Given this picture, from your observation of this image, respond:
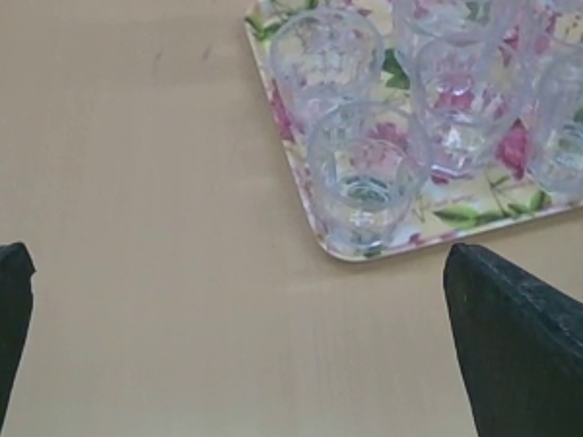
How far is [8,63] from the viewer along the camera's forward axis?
1.707ft

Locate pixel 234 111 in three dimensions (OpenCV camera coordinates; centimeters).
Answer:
(-3.8, -7.0, 49.4)

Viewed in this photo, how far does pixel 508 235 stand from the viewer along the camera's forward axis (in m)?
0.44

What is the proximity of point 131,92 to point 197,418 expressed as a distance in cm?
22.4

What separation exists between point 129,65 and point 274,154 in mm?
127

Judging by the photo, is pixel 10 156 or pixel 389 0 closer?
pixel 10 156

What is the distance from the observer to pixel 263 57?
50.7 cm

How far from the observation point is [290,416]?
397mm

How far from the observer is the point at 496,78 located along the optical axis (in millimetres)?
495

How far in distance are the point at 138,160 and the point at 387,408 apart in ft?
0.70

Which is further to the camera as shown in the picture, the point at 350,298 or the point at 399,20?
the point at 399,20

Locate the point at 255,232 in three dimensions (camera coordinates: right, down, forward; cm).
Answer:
(-2.2, 0.8, 45.0)

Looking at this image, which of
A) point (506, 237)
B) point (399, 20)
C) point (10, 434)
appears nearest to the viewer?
point (10, 434)

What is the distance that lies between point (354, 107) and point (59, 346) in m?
0.23

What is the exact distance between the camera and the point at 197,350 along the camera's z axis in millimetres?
415

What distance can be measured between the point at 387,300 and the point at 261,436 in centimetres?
10.1

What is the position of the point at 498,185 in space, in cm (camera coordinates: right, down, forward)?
(12.3, -2.0, 45.7)

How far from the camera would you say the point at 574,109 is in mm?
482

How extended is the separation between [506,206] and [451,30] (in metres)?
0.14

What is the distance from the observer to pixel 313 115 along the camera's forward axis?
0.48m

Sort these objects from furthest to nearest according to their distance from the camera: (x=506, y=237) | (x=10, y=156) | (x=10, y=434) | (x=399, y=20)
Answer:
1. (x=399, y=20)
2. (x=10, y=156)
3. (x=506, y=237)
4. (x=10, y=434)

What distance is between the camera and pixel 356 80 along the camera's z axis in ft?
1.63

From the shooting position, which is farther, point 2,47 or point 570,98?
point 2,47
